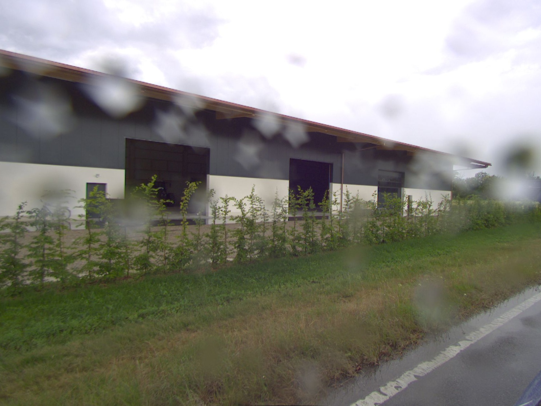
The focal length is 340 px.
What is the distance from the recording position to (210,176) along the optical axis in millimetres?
25658

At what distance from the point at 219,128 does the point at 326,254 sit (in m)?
18.8

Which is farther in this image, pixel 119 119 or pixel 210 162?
pixel 210 162

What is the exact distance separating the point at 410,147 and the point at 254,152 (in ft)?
59.1

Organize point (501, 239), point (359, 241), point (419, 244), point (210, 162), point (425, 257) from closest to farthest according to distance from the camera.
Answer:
point (425, 257) → point (359, 241) → point (419, 244) → point (501, 239) → point (210, 162)

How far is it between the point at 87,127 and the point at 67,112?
1.22 metres

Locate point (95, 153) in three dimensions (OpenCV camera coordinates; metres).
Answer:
(-10.58, -2.88, 20.89)

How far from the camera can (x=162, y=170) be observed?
4551cm

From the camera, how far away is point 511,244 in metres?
12.3

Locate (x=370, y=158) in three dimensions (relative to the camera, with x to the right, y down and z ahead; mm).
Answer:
(11512, -4869, 37882)

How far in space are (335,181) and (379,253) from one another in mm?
24777

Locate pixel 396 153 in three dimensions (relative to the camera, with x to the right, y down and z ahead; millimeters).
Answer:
(15759, -6002, 41151)

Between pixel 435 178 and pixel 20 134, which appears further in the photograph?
pixel 435 178

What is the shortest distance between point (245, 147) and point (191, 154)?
2256cm

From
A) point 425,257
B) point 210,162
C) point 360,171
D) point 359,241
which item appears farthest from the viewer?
point 360,171

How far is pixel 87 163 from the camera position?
67.7 feet

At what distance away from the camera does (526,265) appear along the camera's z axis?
6.62m

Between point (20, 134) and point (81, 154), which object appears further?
point (81, 154)

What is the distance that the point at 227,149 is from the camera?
86.8ft

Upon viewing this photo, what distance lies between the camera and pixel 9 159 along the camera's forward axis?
18453 millimetres

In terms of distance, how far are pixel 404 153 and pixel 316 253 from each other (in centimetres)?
3742

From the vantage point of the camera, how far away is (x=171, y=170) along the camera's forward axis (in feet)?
152

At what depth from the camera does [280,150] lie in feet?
97.4
